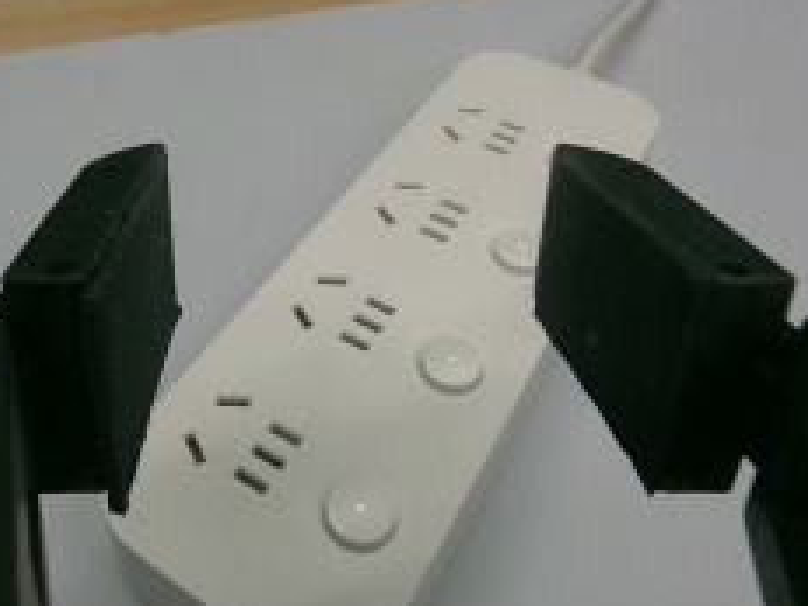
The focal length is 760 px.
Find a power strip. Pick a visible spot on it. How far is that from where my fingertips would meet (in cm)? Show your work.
Where the fingertips would meet: pixel (372, 252), depth ≈ 11.2 cm
Power strip: pixel (334, 422), depth ≈ 16.9 cm
Ahead = object depth - fingertip depth = 16.9 - 11.2 = 5.7 cm
Right of the fingertips ≈ -0.3 cm
Down from the fingertips ≈ 3.9 cm
Total distance = √(ahead² + right² + down²) = √(5.7² + (-0.3)² + 3.9²) = 6.9 cm
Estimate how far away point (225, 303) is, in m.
0.23
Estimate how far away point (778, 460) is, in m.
0.07
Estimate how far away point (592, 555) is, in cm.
17.9
